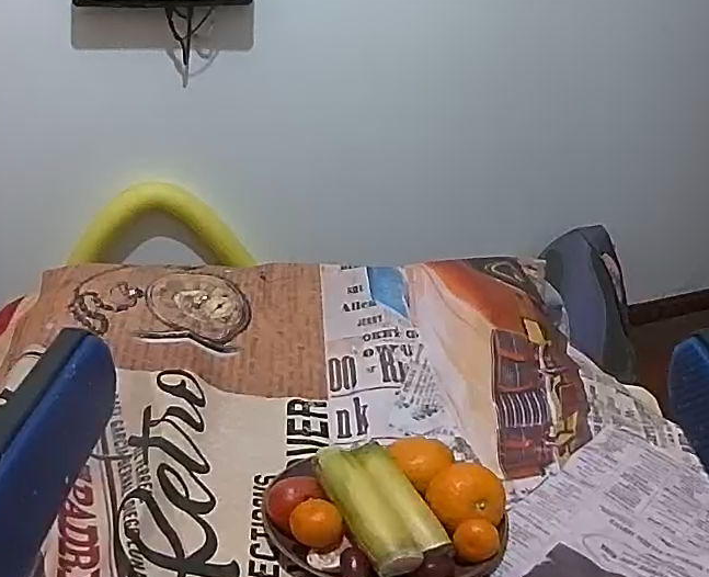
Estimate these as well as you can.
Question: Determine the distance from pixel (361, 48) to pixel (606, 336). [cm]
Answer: It's about 94.2 cm.

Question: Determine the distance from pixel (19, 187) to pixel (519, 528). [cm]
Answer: It's about 133.5 cm.

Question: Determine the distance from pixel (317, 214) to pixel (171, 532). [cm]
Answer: It's about 118.8 cm.

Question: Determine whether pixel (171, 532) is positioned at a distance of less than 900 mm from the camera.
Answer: Yep.

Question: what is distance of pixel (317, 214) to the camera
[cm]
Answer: Looks like 163.1 cm.

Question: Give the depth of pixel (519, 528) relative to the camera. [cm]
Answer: It's about 53.0 cm away.

